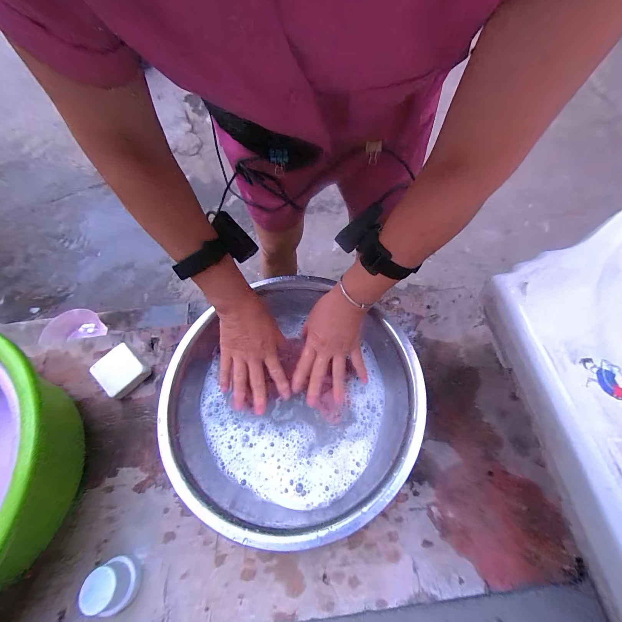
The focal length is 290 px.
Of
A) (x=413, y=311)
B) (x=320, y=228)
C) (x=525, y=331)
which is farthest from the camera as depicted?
(x=320, y=228)

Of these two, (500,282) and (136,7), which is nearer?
(136,7)

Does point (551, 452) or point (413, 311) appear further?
point (413, 311)

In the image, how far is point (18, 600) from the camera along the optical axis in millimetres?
381

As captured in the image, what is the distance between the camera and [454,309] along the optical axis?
568 mm

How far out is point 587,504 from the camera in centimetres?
23.0

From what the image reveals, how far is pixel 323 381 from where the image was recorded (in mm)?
444

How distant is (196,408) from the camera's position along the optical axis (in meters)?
0.454

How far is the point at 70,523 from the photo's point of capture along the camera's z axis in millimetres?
431

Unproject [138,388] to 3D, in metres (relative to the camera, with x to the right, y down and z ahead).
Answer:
(-0.315, 0.141, 0.522)

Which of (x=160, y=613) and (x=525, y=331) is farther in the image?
(x=160, y=613)

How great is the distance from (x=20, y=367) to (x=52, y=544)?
267 mm

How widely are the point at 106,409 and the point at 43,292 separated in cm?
115.8

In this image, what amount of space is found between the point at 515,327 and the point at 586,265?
0.107m

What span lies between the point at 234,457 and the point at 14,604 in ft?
1.075

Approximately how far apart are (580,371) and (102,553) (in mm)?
635

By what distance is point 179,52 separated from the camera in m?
0.216

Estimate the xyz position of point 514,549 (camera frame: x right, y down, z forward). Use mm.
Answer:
(276, 323, 388)

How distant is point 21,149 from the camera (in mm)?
1710

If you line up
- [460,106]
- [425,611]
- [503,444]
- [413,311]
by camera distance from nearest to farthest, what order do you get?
[460,106] < [425,611] < [503,444] < [413,311]

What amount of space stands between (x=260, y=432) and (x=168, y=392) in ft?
0.482

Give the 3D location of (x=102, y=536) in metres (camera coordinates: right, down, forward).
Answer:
(-0.309, 0.335, 0.424)

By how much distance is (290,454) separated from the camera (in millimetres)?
426
